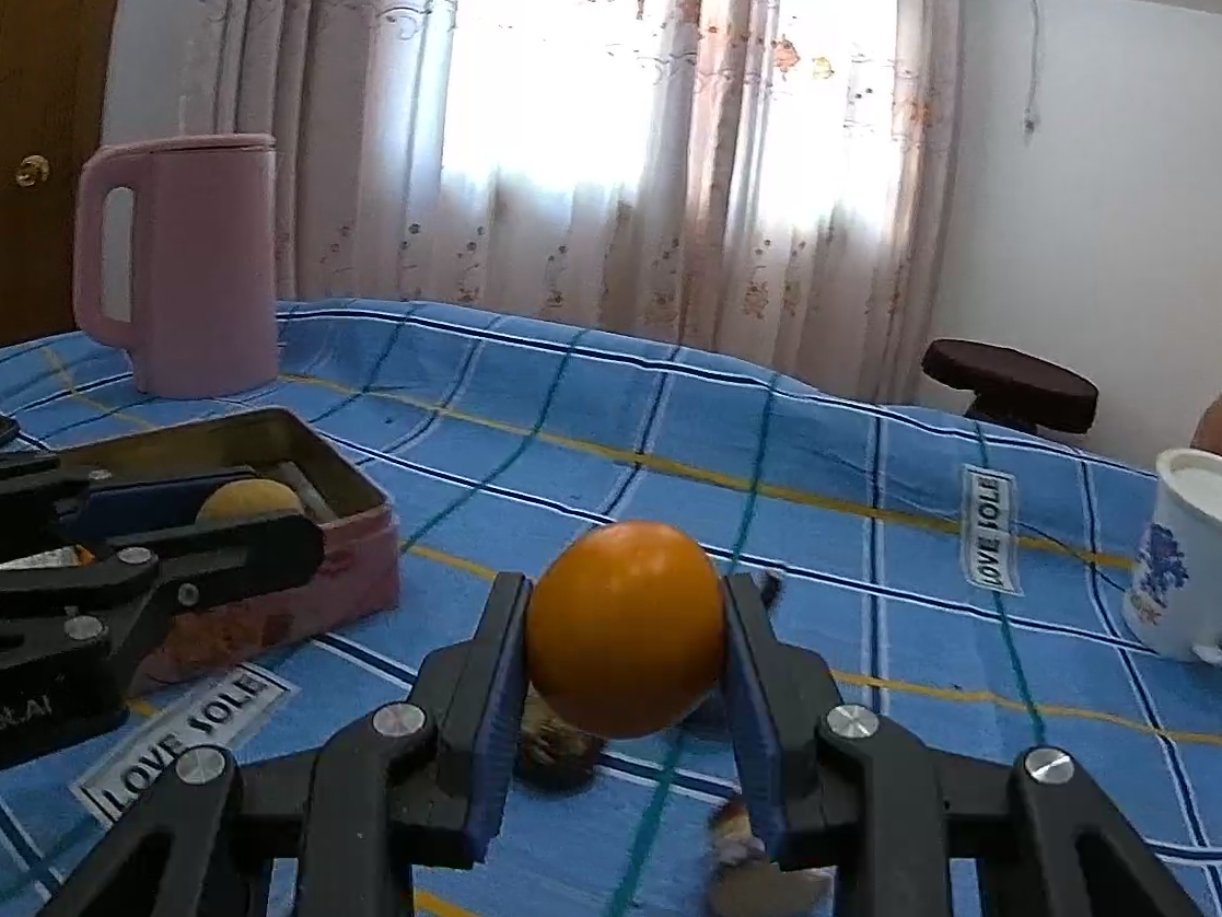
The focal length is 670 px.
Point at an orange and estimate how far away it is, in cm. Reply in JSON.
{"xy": [625, 620], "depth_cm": 10.0}
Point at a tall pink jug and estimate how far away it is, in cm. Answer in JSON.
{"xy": [200, 329], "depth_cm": 46.2}
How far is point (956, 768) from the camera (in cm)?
6.9
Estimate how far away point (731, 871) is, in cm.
14.6
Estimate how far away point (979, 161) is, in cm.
214.5
